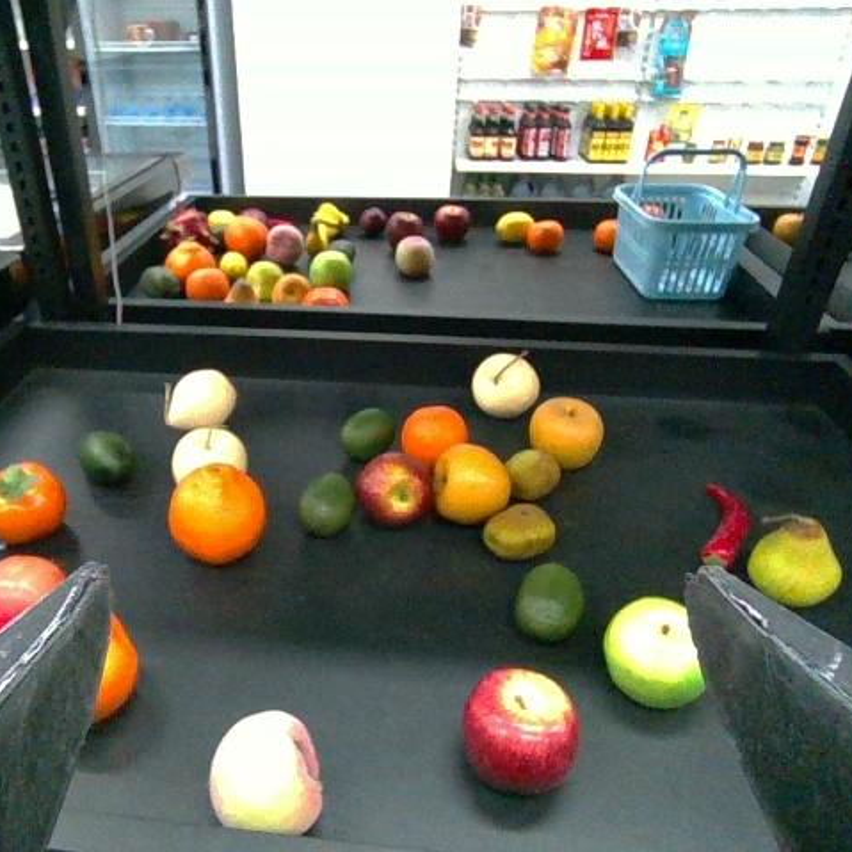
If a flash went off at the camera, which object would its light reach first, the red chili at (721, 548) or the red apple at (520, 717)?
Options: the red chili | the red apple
the red apple
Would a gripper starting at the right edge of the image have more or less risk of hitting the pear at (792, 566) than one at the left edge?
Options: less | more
more
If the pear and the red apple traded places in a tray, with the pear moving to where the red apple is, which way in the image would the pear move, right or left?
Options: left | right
left
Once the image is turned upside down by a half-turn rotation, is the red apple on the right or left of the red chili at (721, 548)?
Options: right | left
right
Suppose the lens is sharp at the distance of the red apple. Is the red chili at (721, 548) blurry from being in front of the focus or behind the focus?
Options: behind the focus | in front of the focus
behind the focus
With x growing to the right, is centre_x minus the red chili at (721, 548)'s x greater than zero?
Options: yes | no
no
